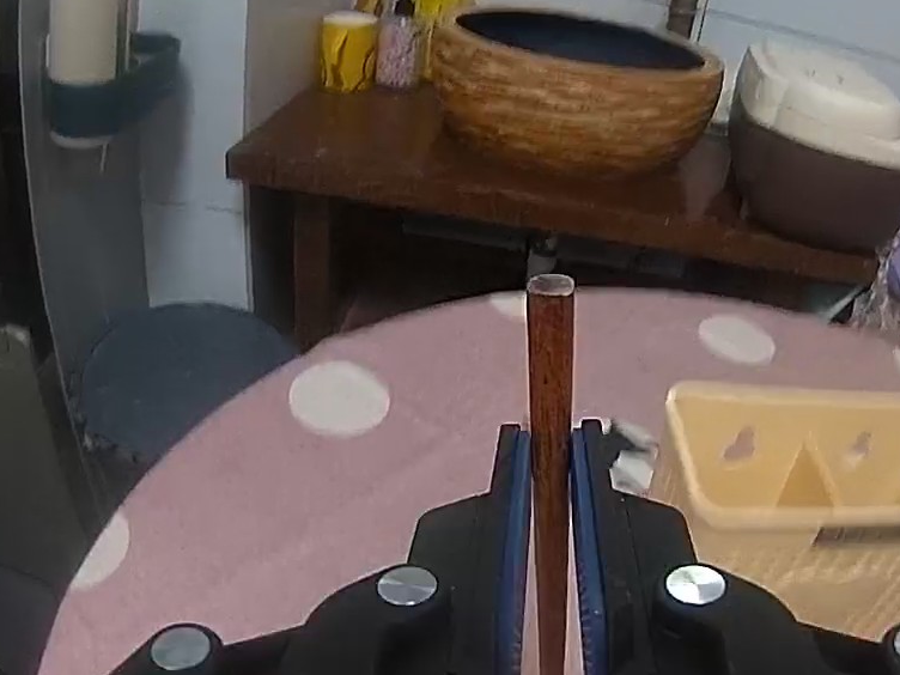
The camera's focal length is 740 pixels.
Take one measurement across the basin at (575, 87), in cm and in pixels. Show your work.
Physical size ≈ 35.5 cm
Edge pixels: (424, 73), (709, 120)
Size in pixels = √((709 − 424)² + (120 − 73)²) = 289 px
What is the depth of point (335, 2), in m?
1.076
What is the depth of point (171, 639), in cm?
6.4
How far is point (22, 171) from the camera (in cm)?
61.7
